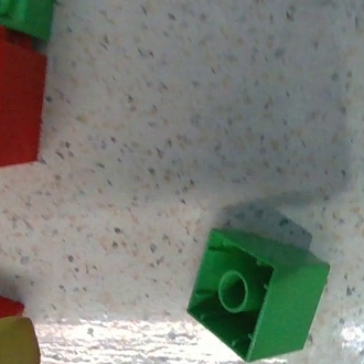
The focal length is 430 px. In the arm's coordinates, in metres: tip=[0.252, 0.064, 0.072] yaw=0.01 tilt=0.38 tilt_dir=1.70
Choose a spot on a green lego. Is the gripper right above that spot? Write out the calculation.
Green lego: pixel (258, 291)
Spot straight below the gripper: (234, 273)
Error right in the picture ≈ 0.008 m
Error up in the picture ≈ -0.004 m
Picture right, in the arm's axes = (cos(yaw), sin(yaw)) = (cos(0.01), sin(0.01)) = (1.000, 0.010)
Picture up, in the arm's axes = (-sin(yaw), cos(yaw)) = (-0.010, 1.000)
Move = error right × picture right + error up × picture up = 0.008 × (1.000, 0.010) + (-0.004) × (-0.010, 1.000) = (0.008, -0.004) m
Goal = tip + move = (0.252, 0.064) + (0.008, -0.004) = (0.260, 0.060) m
Length of the move = √(0.008² + (-0.004)²) = 0.009 m
Lined up (within 0.02 m)? 0.009 < 0.02, so yes
